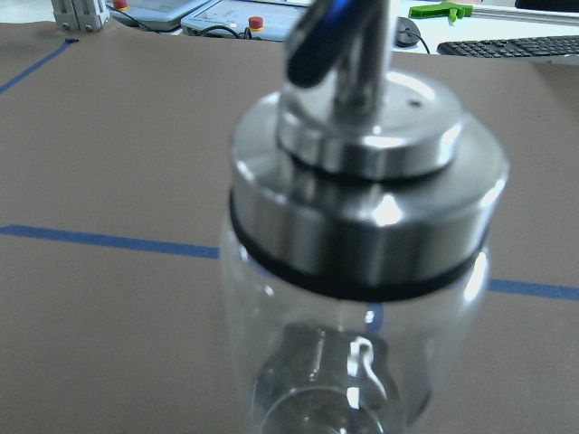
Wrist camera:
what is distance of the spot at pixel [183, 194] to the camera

~32.7 cm

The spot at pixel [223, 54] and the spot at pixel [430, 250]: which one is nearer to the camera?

The spot at pixel [430, 250]

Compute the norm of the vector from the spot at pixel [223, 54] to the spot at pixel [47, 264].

~37.4 cm

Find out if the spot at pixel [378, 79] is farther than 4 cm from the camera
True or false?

True

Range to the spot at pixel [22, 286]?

~25.6 cm

